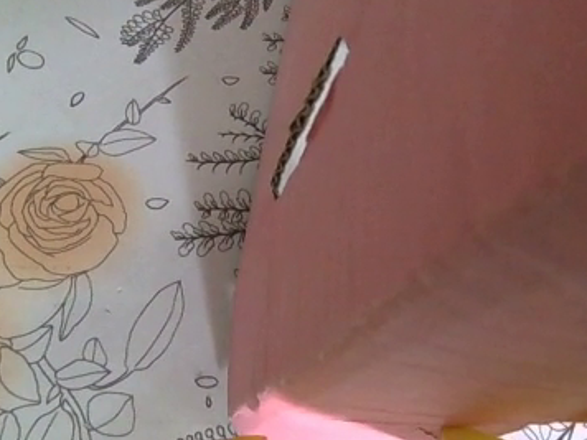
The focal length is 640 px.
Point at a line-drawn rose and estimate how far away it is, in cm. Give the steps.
Pixel: (53, 224)
Opposite edges: (32, 163), (45, 280)
Size in pixels = √((45 − 32)² + (280 − 163)²) = 118 px
Physical size ≈ 2.6 cm
Depth = focal length × physical size / size in pixels = 640 × 2.6 / 118 = 14.1 cm
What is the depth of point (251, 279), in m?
0.124
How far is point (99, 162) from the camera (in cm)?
14.1
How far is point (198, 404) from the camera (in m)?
0.131
